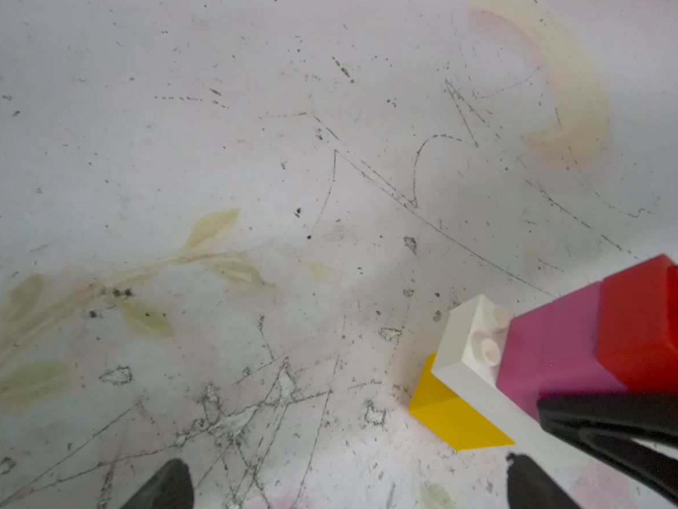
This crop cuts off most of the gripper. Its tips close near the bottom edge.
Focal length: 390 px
How far sideways must you move the gripper to be aligned with the yellow brick?
Answer: Right: 0.040 m.
Distance from the jaw tips to the yellow brick along the approach axis?
Answer: 0.065 m.
